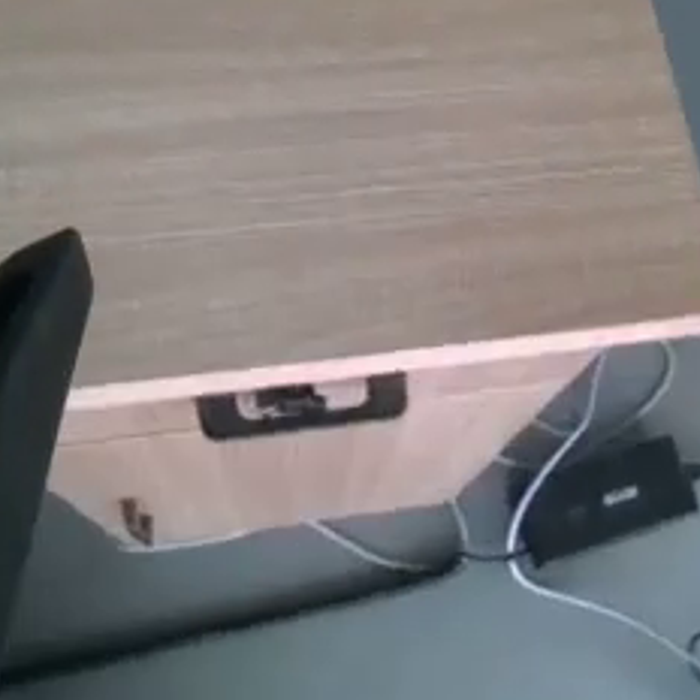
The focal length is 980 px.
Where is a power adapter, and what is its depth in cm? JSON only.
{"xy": [620, 493], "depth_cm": 112.5}
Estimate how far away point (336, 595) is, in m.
1.032
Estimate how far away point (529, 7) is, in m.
0.502
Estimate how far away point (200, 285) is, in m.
0.426
